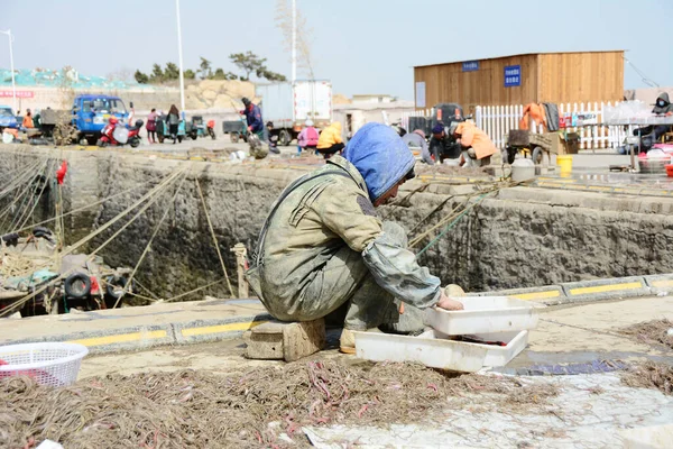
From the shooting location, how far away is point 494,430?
10.2 ft

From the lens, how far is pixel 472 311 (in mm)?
3938

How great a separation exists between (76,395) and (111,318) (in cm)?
302

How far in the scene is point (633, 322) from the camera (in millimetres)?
4855

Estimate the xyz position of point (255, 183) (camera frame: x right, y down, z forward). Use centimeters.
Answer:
(-132, -67, 1366)

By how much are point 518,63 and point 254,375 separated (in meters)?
22.6

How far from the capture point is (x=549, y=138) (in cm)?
1452

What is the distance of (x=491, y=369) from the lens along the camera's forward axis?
3830 millimetres

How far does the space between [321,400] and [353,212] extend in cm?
96

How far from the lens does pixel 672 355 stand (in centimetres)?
412

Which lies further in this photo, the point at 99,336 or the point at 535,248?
the point at 535,248

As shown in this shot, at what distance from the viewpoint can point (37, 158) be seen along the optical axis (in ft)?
74.4

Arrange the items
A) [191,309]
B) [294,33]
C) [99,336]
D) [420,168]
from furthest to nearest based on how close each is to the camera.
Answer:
1. [294,33]
2. [420,168]
3. [191,309]
4. [99,336]

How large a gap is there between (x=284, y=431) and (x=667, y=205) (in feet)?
17.9

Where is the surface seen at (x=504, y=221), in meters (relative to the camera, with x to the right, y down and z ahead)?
(1.77, -0.03, 8.89)

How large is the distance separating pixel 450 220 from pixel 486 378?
19.1ft

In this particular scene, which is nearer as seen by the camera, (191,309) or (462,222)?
(191,309)

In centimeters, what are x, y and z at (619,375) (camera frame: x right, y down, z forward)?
(126, 67, 374)

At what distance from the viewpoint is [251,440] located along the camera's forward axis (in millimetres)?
3053

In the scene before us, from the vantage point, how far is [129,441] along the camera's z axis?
2.74 meters

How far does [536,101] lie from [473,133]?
10.7 metres

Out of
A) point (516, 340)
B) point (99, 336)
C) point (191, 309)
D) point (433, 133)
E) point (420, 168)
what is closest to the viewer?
point (516, 340)
